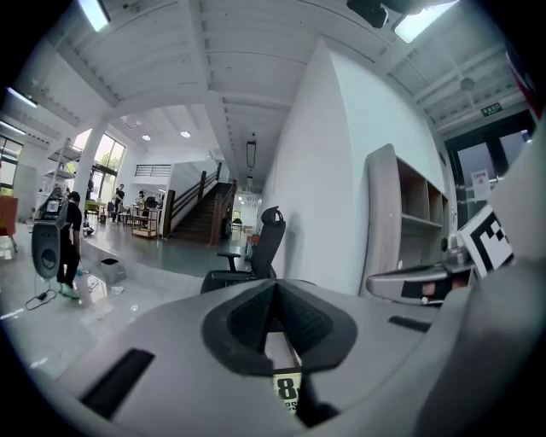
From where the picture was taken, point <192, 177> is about 146 inches away.
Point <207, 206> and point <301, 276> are 163 inches apart.
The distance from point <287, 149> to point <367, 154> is 54 inches.
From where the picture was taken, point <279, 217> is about 44 inches away.
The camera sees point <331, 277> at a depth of 20 inches.
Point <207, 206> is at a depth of 159 inches.
